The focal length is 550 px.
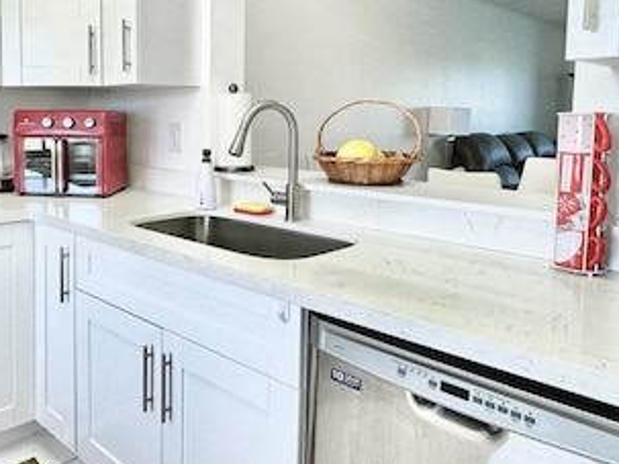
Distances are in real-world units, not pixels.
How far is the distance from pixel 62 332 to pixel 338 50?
296 cm

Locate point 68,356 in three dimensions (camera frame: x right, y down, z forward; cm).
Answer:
(-80, 41, 177)

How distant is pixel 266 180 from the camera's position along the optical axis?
194 cm

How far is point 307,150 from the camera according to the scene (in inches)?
150

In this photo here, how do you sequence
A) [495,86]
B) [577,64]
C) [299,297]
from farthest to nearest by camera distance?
[495,86], [577,64], [299,297]

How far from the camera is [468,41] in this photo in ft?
19.4

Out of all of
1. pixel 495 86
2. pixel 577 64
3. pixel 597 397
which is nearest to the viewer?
pixel 597 397

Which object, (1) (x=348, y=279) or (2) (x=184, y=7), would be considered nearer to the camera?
(1) (x=348, y=279)

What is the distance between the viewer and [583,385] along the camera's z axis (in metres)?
0.89

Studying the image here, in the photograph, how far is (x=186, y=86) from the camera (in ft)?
7.01

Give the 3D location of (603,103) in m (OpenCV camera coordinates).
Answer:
(0.63, -0.30, 1.39)

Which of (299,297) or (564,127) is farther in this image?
(564,127)

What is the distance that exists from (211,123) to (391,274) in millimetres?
1134

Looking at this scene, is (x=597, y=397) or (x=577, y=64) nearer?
(x=597, y=397)

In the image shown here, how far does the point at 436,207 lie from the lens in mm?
1621

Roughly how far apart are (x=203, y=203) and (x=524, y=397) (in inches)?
49.8

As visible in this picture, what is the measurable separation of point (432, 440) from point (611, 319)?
1.20 ft

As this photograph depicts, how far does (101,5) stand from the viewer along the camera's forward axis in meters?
1.92

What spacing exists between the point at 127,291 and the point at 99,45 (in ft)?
3.35

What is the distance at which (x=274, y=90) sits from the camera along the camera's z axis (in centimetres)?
349

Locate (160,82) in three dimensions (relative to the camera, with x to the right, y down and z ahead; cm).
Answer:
(-57, -57, 199)

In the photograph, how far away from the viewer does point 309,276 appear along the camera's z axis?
1219mm

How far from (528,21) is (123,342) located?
691 cm
